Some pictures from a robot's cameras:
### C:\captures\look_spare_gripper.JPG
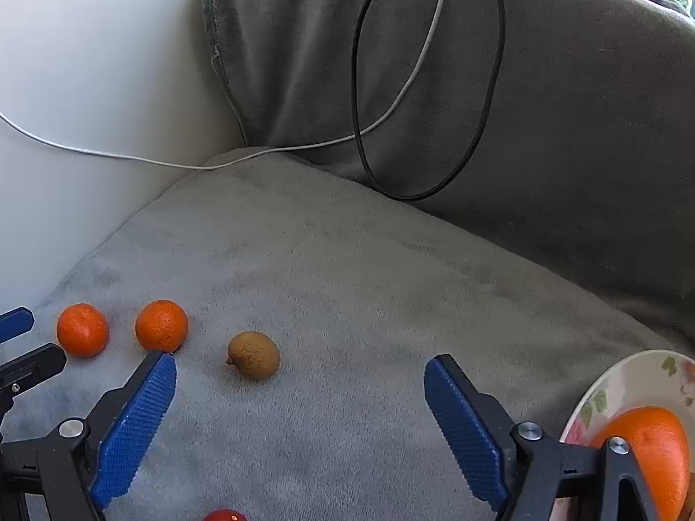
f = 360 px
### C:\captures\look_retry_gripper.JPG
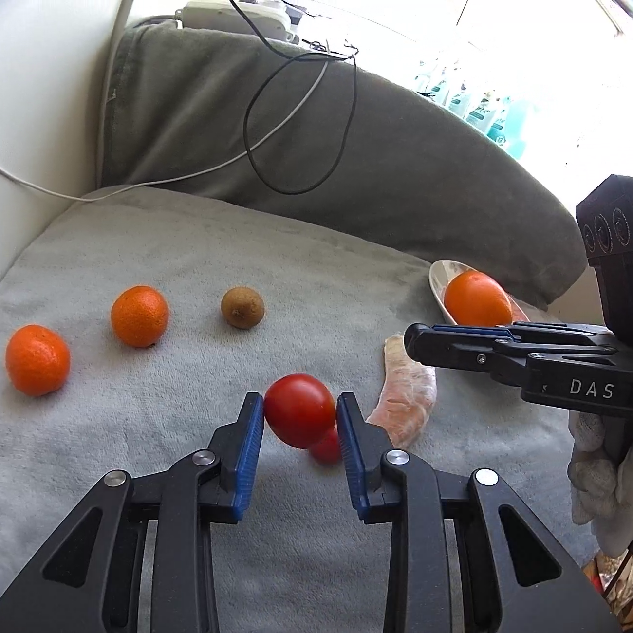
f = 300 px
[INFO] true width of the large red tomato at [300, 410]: 1.1 in.
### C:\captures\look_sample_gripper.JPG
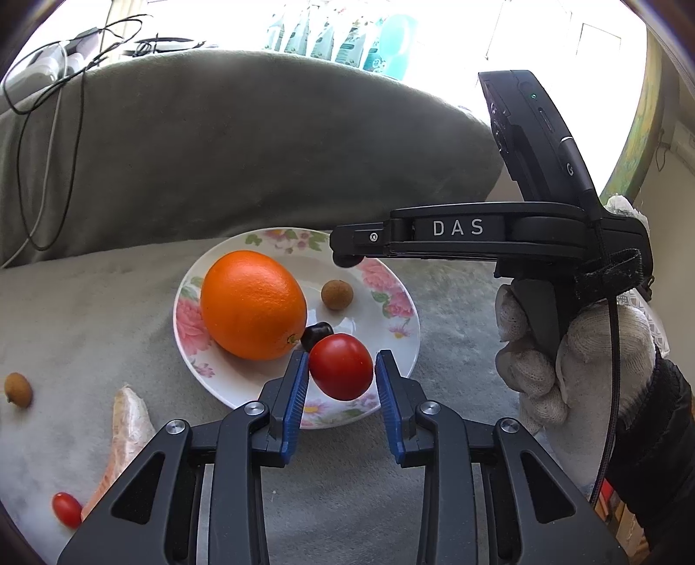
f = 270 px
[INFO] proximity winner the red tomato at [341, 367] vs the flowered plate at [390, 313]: The red tomato.
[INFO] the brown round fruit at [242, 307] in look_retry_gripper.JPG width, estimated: 1.1 in.
